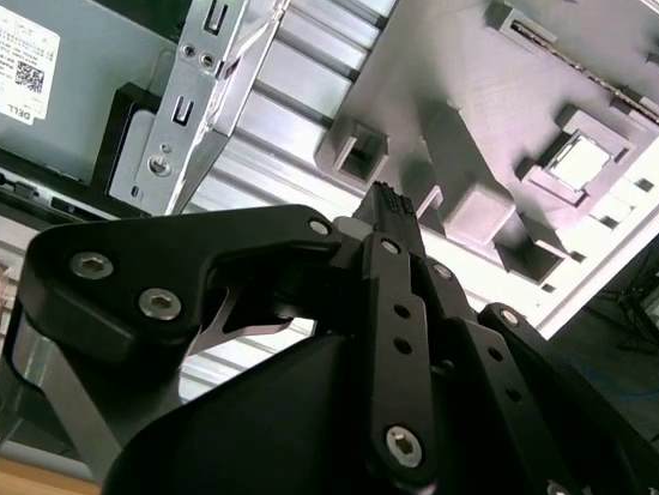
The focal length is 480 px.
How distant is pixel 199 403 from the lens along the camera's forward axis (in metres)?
0.067

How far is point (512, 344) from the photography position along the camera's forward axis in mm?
111

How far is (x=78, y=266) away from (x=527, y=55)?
0.328 metres

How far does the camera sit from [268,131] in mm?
365

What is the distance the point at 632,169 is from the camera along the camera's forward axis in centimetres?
36.4

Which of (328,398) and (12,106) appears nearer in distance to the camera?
(328,398)

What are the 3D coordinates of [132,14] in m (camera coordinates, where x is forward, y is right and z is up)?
(0.183, -0.075, 0.089)

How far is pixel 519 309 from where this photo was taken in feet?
1.464

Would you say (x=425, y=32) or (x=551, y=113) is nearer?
(x=425, y=32)

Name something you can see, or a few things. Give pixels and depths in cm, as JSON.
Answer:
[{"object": "bare grey metal bracket", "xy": [197, 78], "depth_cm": 17.6}]

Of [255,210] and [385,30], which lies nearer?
[255,210]

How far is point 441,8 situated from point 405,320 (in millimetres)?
280

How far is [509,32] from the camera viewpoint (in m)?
0.289

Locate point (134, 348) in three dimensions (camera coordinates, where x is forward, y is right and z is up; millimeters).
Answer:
(71, -29, -15)

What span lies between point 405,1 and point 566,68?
0.398ft

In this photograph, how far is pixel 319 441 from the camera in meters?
0.068

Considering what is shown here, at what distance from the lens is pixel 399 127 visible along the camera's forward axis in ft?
1.152

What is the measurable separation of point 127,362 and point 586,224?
0.408 metres
